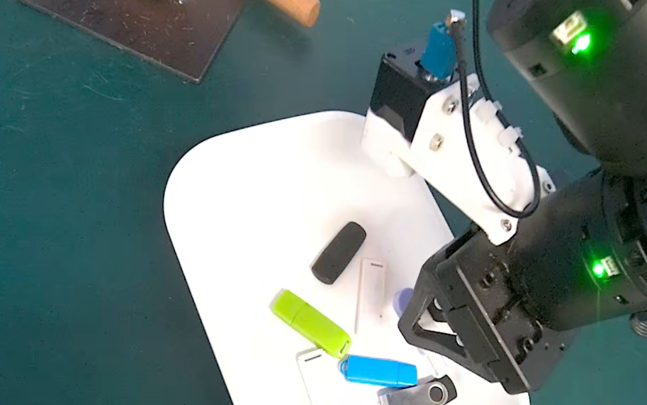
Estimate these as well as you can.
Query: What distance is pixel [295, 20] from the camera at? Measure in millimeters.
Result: 439 millimeters
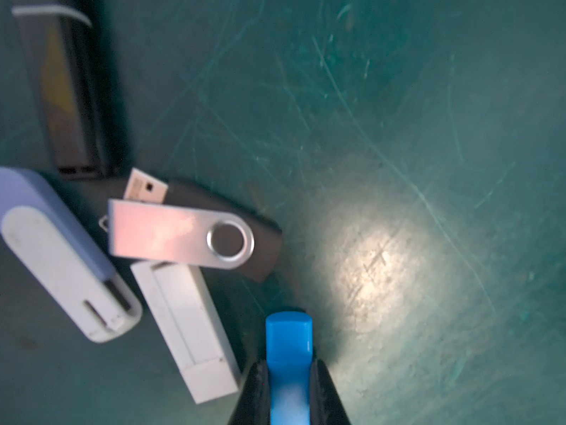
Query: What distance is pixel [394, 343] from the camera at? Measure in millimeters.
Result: 92 millimeters
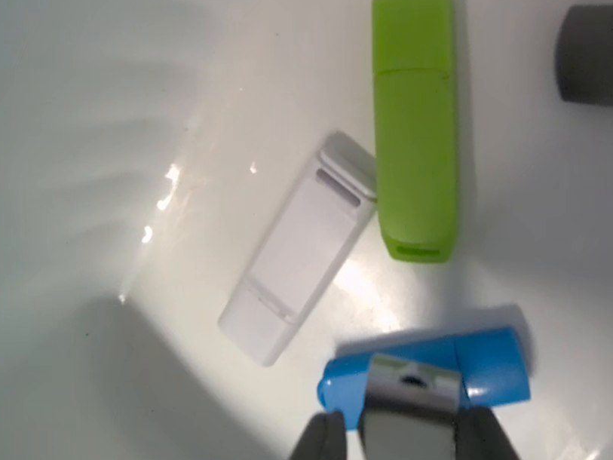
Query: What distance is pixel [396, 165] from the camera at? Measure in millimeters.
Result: 108 millimeters
